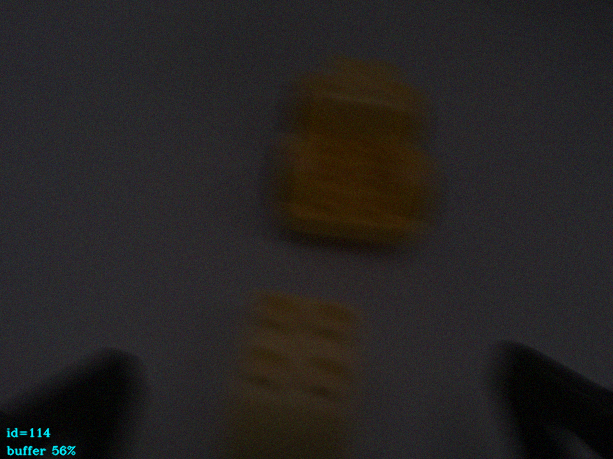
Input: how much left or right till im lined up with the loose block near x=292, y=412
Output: 0.6 cm left
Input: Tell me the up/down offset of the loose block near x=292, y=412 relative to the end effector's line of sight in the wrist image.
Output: 0.9 cm down
